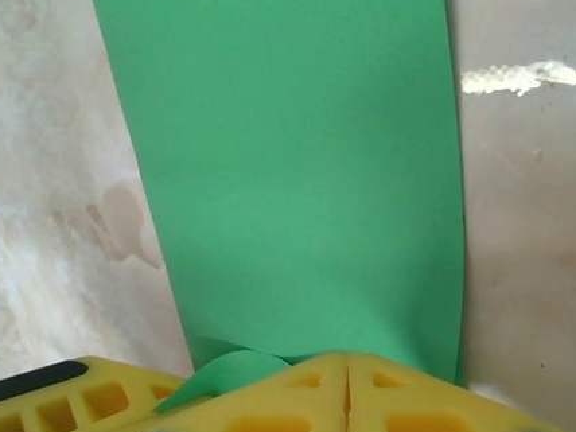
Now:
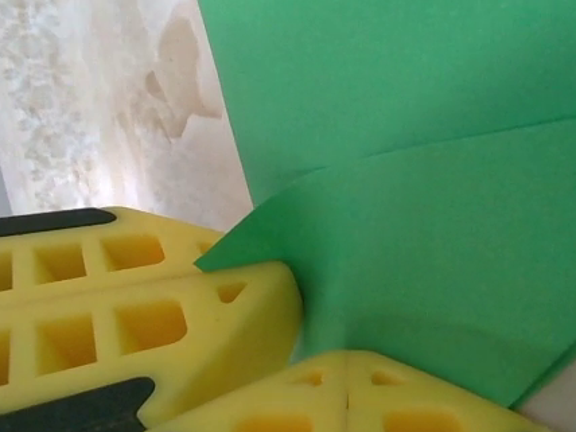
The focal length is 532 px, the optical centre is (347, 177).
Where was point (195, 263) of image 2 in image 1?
[154, 410]
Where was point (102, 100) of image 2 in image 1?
[34, 192]
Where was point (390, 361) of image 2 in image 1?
moved
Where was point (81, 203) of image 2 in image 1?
out of view
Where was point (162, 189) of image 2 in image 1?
[97, 286]
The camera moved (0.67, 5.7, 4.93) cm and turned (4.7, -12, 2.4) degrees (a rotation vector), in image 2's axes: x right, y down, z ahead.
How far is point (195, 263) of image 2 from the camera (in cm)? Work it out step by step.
Match in image 1: (154, 410)
Lens distortion: small
Without the rotation = (154, 410) rotated by (-4.7, 12, -2.4) degrees = (278, 456)
Parallax in y = 456 - 263 = 193 px
Pixels from centre = 456 - 177 = 279 px
Depth = (focal length × move down - pixels from centre × move ahead) / parallax = (532 × 5.7 - 279 × 4.93) / 193 = (3032.4 - 1375.47) / 193 = 1656.93 / 193 = 8.6 cm
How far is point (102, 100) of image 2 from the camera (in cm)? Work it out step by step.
Match in image 1: (34, 192)
Lens distortion: small
Without the rotation = (34, 192) rotated by (-4.7, 12, -2.4) degrees = (170, 242)
Parallax in y = 242 - 100 = 142 px
Pixels from centre = 242 - 177 = 65 px
Depth = (focal length × move down - pixels from centre × move ahead) / parallax = (532 × 5.7 - 65 × 4.93) / 142 = (3032.4 - 320.45) / 142 = 2711.95 / 142 = 19.1 cm
